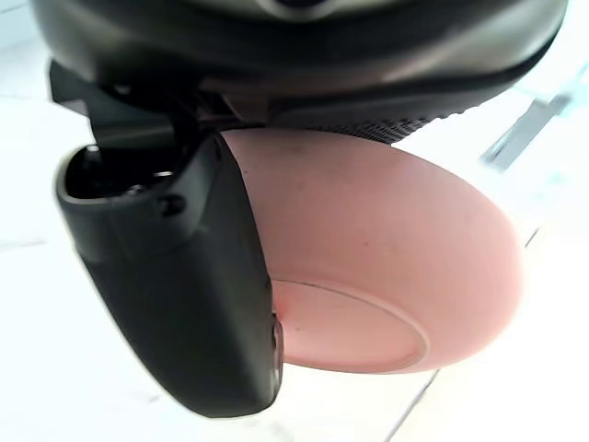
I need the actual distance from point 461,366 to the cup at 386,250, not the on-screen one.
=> The distance is about 16.9 in.
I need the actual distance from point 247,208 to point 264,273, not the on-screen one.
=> The distance is about 0.7 in.
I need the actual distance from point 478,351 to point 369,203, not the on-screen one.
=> The distance is about 3.2 in.
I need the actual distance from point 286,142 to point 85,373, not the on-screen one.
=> The distance is about 21.5 in.
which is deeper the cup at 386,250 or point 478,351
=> The farther one is point 478,351.
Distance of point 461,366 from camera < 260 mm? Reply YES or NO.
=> NO
